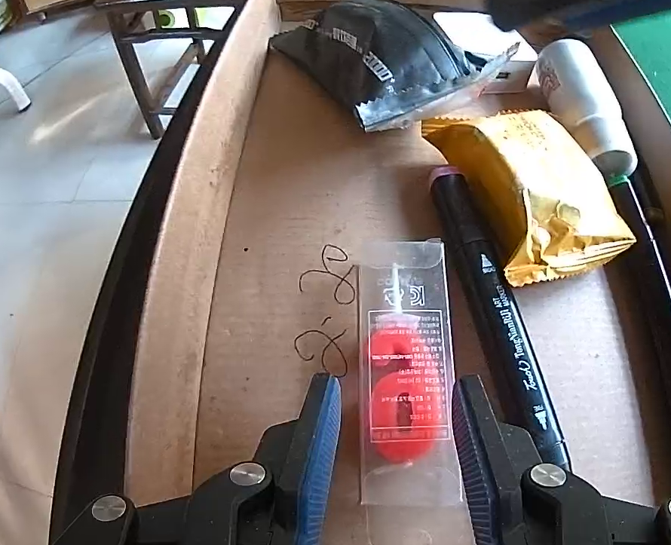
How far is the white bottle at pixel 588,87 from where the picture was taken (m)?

0.183

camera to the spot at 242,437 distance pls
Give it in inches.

5.7

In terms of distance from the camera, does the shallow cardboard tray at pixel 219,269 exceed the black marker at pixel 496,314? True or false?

true

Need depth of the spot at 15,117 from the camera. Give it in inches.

57.6

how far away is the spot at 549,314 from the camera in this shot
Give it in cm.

16.1

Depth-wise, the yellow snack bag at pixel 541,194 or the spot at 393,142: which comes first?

yellow snack bag at pixel 541,194

